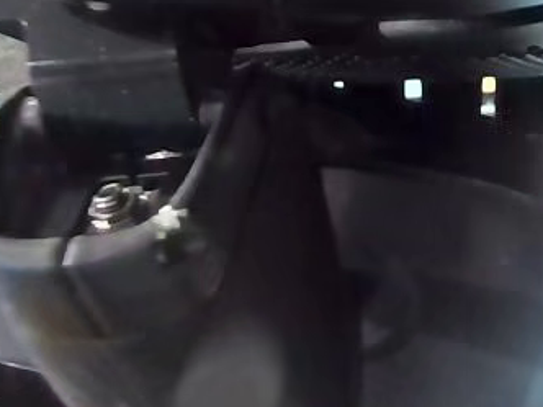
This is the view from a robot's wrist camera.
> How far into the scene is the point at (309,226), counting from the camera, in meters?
0.093
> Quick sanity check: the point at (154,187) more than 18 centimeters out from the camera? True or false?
False
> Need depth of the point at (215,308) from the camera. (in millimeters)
73
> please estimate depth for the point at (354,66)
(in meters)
0.086
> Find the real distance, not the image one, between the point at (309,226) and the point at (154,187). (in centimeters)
3.1
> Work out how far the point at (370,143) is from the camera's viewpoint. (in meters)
0.107
